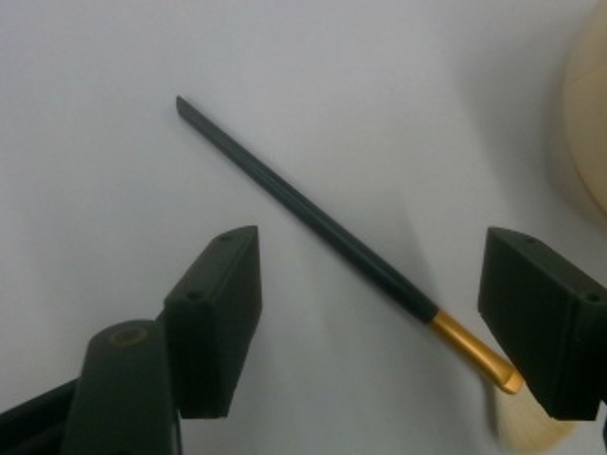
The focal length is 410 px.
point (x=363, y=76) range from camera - 6 inches
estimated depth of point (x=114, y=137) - 6 inches
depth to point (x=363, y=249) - 5 inches
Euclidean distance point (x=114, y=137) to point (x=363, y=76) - 3 inches
